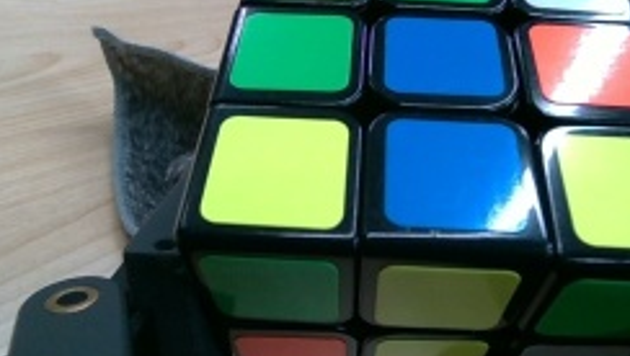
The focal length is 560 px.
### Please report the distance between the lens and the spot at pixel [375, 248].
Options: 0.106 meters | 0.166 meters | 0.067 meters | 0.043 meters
0.067 meters

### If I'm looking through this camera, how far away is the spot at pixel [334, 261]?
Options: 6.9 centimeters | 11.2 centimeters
6.9 centimeters

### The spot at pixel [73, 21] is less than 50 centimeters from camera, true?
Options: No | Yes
Yes

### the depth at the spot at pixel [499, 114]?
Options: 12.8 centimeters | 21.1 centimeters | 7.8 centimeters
7.8 centimeters

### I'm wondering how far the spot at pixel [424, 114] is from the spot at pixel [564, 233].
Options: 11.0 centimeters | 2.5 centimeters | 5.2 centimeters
2.5 centimeters

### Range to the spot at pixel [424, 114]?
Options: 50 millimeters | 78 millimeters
78 millimeters

